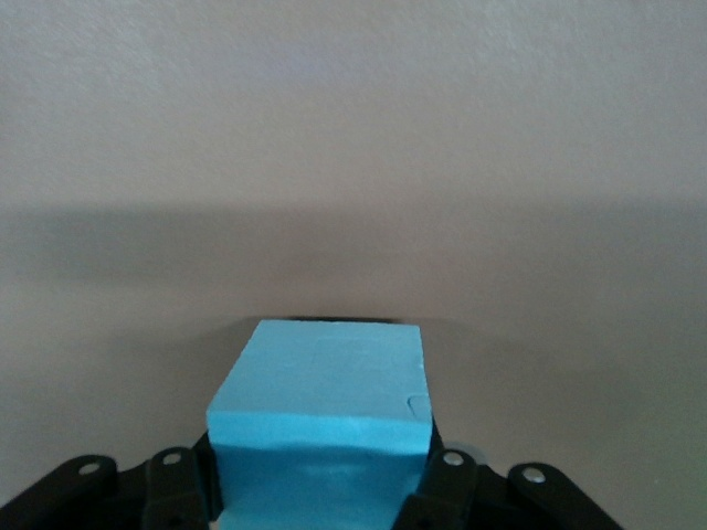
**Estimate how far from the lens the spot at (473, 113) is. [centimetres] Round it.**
Roughly 15 centimetres.

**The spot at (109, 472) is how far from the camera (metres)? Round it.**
That's 0.10 metres.

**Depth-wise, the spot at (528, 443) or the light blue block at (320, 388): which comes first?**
The light blue block at (320, 388) is closer to the camera.

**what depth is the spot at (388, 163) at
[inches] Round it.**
Its depth is about 6 inches.

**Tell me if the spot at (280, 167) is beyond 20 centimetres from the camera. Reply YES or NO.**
NO

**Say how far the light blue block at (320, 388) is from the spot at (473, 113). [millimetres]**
Looks like 108 millimetres.

